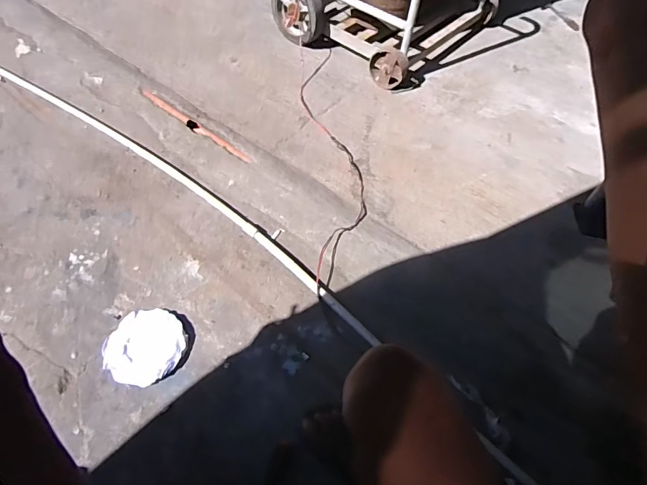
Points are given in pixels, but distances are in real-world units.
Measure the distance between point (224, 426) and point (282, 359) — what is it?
176mm

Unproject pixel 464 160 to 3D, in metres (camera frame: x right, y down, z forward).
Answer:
(0.436, -0.256, 1.331)

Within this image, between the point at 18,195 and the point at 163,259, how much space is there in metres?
0.43

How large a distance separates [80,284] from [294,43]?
114.4cm

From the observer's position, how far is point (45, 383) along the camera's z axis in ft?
2.73

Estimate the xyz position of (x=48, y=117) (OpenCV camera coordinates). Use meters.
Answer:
(-0.840, -0.384, 1.297)

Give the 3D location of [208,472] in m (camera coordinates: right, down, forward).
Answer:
(-0.213, 0.428, 0.792)

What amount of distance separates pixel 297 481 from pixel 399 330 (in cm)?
38.7

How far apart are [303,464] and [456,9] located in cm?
177.7

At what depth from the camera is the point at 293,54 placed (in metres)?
1.59

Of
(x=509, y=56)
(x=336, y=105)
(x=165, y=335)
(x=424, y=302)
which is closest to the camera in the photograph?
(x=165, y=335)

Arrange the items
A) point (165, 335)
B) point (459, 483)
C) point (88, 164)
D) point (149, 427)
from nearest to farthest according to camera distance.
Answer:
point (459, 483) < point (149, 427) < point (165, 335) < point (88, 164)

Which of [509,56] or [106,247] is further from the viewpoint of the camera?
[509,56]

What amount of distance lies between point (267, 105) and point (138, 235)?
63.7cm

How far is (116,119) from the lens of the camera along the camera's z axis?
132.2cm

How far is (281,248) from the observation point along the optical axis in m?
1.09

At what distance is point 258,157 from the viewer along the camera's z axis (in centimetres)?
127.5

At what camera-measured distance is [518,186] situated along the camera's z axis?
1.28m

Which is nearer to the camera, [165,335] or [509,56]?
[165,335]

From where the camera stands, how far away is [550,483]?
0.84 meters

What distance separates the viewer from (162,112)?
1352 millimetres

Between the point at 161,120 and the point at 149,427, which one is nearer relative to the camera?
the point at 149,427

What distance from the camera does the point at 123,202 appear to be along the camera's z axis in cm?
114.0
